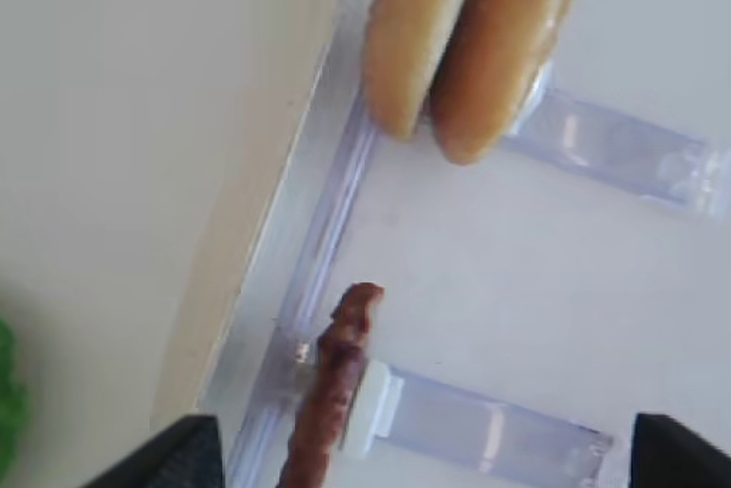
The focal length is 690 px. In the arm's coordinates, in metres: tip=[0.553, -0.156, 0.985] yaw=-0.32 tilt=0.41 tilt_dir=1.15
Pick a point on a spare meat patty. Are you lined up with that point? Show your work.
Spare meat patty: pixel (325, 404)
Where the gripper would land: (403, 382)
Gap right in the picture ≈ -0.026 m
Gap up in the picture ≈ 0.000 m
Picture right, in the arm's axes = (cos(yaw), sin(yaw)) = (cos(-0.32), sin(-0.32)) = (0.949, -0.315)
Picture up, in the arm's axes = (-sin(yaw), cos(yaw)) = (0.315, 0.949)
Move = gap right × picture right + gap up × picture up = -0.026 × (0.949, -0.315) + 0.000 × (0.315, 0.949) = (-0.025, 0.008) m
New position = tip + move = (0.553, -0.156) + (-0.025, 0.008) = (0.528, -0.148) m
Distance to move = √((-0.025)² + 0.008²) = 0.026 m
Lined up (within 0.02 m)? 0.026 ≥ 0.02, so no
